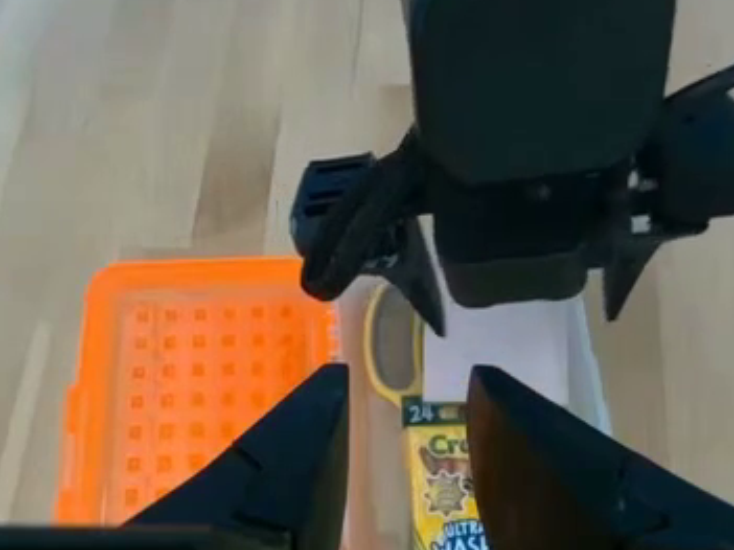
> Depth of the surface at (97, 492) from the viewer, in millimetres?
Looks like 354 mm.
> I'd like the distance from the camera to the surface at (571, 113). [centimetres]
Approximately 16.8 cm.
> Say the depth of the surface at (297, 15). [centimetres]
About 48.5 cm from the camera.
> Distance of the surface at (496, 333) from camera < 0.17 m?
no
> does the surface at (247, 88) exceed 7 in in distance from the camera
yes
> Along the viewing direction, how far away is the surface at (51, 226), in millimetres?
Roughly 442 mm.
